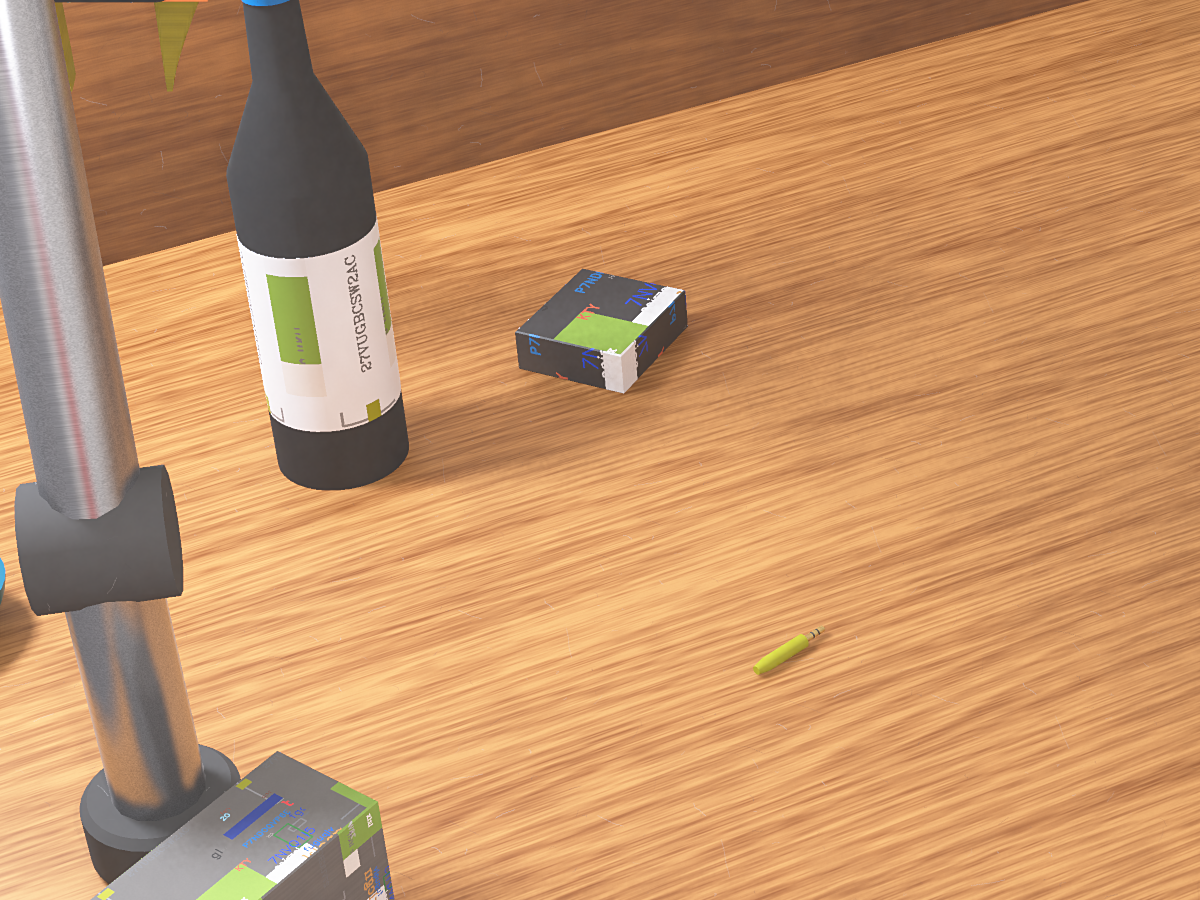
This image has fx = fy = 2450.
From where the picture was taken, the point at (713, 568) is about 1.29 metres away.
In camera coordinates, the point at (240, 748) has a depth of 1.20 metres.
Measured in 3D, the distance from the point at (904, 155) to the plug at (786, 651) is 0.55 metres.
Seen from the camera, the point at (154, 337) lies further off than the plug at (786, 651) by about 0.32 metres.
